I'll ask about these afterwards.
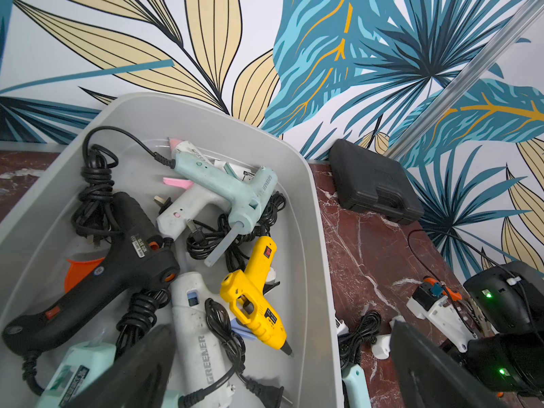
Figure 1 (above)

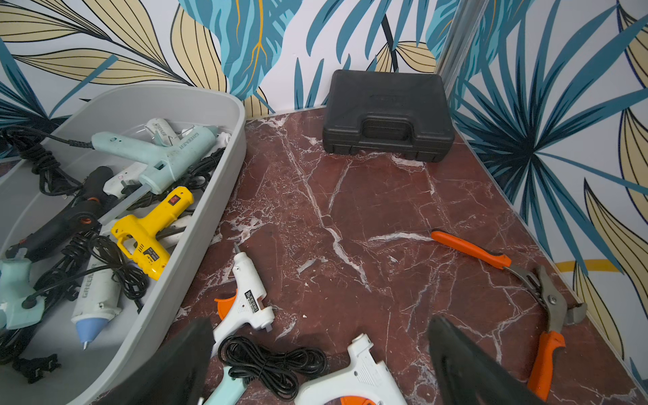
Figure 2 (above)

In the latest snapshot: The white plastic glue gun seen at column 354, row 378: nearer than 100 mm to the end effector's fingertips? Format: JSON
{"estimate": false}
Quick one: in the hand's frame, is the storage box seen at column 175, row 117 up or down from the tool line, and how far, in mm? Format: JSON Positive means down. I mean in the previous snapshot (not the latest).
{"down_mm": -35}
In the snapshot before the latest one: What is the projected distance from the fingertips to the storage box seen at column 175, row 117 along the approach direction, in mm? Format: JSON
{"estimate_mm": 345}
